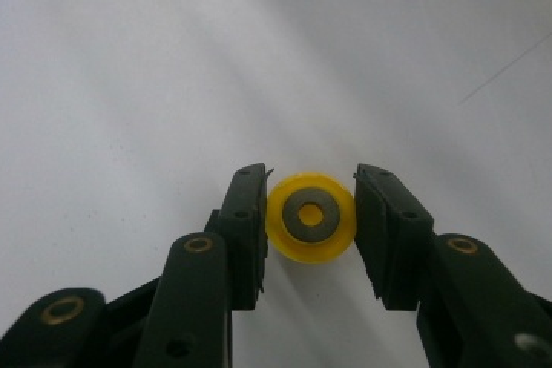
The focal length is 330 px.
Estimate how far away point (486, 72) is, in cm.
15.0
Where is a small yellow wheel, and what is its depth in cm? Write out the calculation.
Position in the image: (310, 226)
Opposite edges: (311, 172), (311, 262)
Apparent size = 262 - 172 = 90 px
Real size: about 2.4 cm
Distance from the camera = focal length * real size / apparent size = 330 * 2.4 / 90 = 8.8 cm
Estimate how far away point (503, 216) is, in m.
0.132
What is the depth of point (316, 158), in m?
0.138
